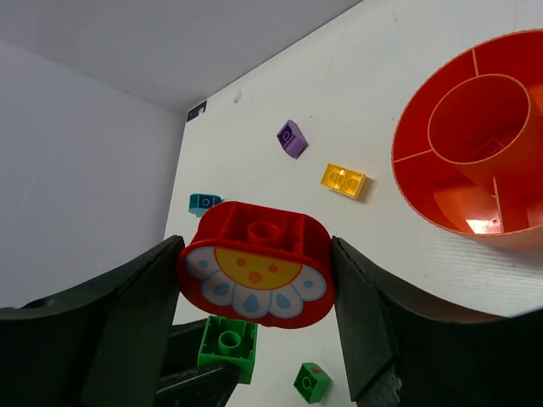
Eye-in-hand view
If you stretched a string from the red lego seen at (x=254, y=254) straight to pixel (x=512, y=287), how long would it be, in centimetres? Close to 26.8 centimetres.
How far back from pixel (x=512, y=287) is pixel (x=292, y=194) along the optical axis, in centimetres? By about 24.6 centimetres.
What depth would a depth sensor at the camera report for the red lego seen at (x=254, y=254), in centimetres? Roughly 12.0 centimetres from the viewpoint.
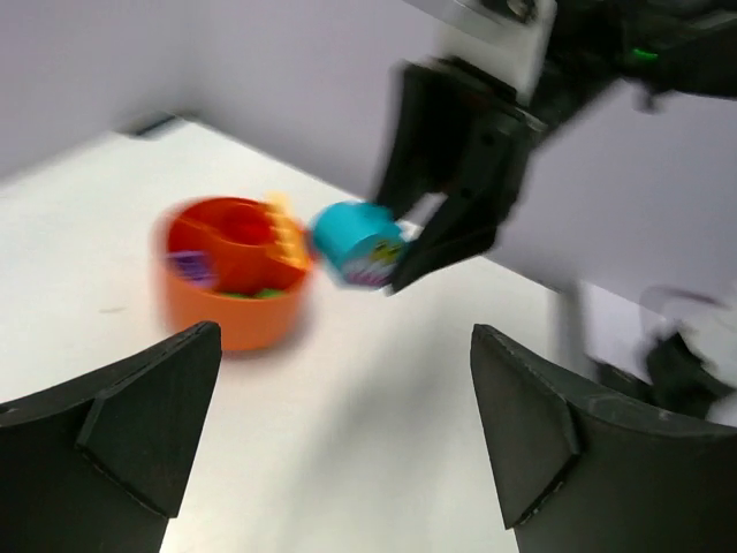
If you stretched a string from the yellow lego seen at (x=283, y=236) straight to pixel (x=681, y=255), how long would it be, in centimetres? Close to 60.9 centimetres.
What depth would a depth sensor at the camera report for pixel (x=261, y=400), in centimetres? Roughly 43.1 centimetres from the viewpoint.
